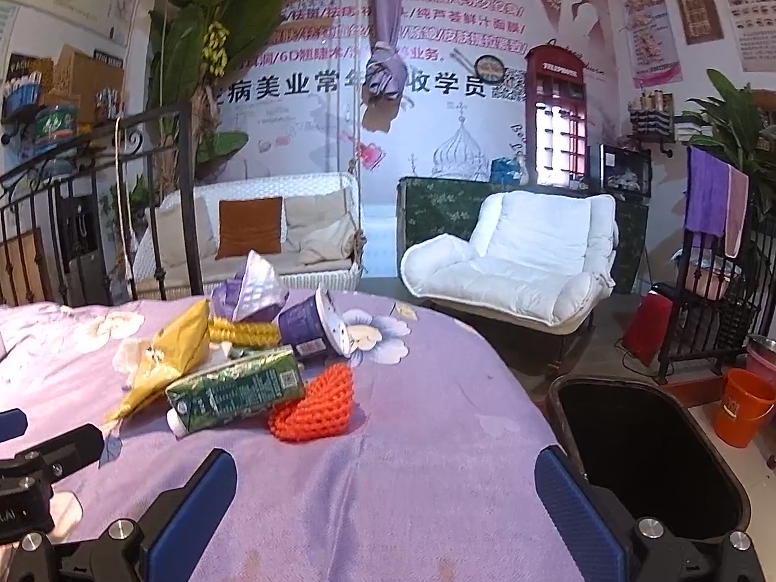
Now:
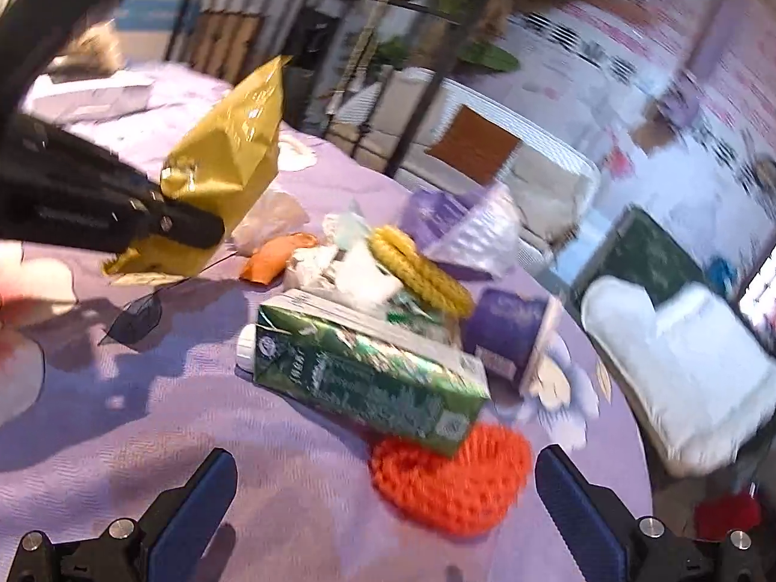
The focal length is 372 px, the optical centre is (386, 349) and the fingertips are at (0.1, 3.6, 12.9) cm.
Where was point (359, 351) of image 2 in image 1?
[222, 376]
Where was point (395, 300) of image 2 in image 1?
[233, 352]
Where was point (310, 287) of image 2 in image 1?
[185, 373]
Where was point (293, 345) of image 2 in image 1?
[193, 397]
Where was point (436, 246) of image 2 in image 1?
[236, 311]
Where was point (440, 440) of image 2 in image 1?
[289, 391]
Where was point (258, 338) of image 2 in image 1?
[176, 408]
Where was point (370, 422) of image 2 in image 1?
[252, 407]
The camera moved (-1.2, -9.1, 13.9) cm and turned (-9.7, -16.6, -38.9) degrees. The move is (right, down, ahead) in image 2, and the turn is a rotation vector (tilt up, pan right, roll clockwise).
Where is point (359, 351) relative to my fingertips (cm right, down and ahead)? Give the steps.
Same point in image 1: (222, 376)
Lens distortion: too large to triangulate
Depth by eye ~ 17.7 cm
Right of the camera = (x - centre x) * depth / focal length = (359 - 386) * 17.7 / 372 = -1.3 cm
Down from the camera = (y - centre y) * depth / focal length = (351 - 349) * 17.7 / 372 = 0.1 cm
From the fingertips = (right, down, depth) - fingertips = (-1.3, 0.1, 17.7) - (0.1, 3.6, 12.9) = (-1.4, -3.5, 4.8) cm
If I closed now, would that point be between the fingertips? no
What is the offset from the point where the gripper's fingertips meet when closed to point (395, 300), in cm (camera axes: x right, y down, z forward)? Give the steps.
Same point in image 1: (233, 352)
Lens distortion: too large to triangulate
Depth by eye ~ 24.7 cm
Right of the camera = (x - centre x) * depth / focal length = (395 - 386) * 24.7 / 372 = 0.6 cm
Down from the camera = (y - centre y) * depth / focal length = (300 - 349) * 24.7 / 372 = -3.3 cm
From the fingertips = (right, down, depth) - fingertips = (0.6, -3.3, 24.7) - (0.1, 3.6, 12.9) = (0.5, -6.9, 11.8) cm
If I closed now, would that point be between the fingertips? no
